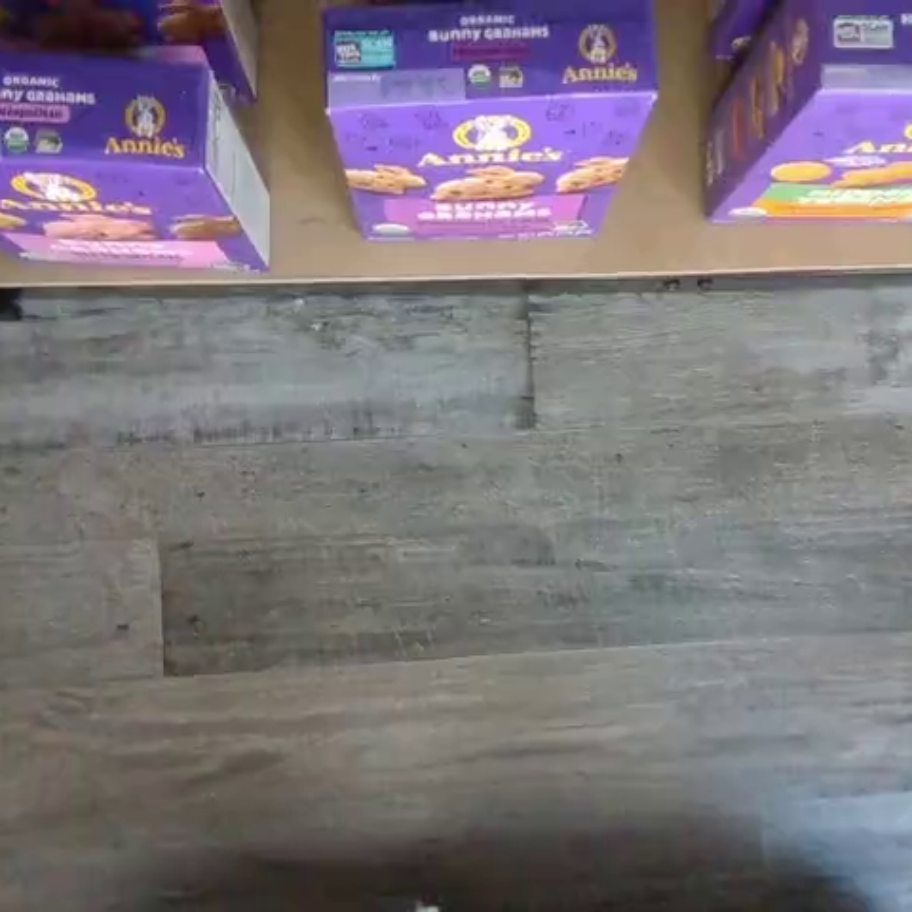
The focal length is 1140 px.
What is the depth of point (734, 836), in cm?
72.0
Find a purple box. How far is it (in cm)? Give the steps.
Pixel: (489, 118)
Opposite edges: (333, 122), (646, 116)
Span in the image = √((646 - 333)² + (122 - 116)²) = 313 px
Physical span ≈ 13.6 cm
Distance from the camera = focal length × physical span / span in the image = 1140 × 13.6 / 313 = 49.5 cm
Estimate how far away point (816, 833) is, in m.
0.724
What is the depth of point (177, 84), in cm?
46.7
